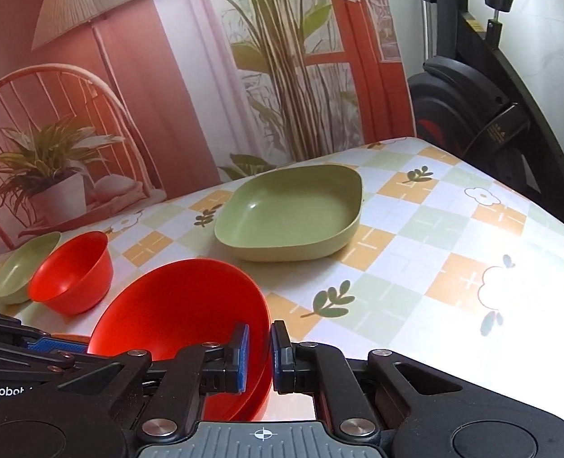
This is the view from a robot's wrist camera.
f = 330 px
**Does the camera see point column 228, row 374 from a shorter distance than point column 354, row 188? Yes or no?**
Yes.

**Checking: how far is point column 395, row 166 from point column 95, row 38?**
The segment joining point column 395, row 166 and point column 95, row 38 has a length of 0.521 m.

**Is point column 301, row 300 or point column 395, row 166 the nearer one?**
Looking at point column 301, row 300 and point column 395, row 166, the camera sits closer to point column 301, row 300.

